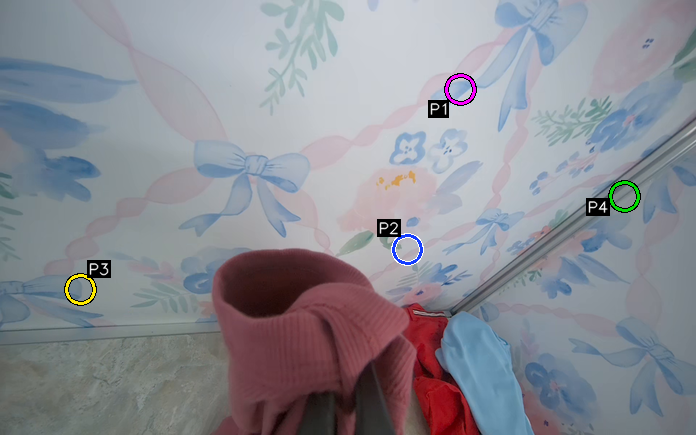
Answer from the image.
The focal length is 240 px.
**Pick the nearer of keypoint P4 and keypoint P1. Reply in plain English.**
Should be keypoint P1.

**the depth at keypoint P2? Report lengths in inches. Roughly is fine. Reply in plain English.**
Estimated at 22 inches.

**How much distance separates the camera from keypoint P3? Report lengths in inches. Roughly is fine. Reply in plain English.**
It's 15 inches away.

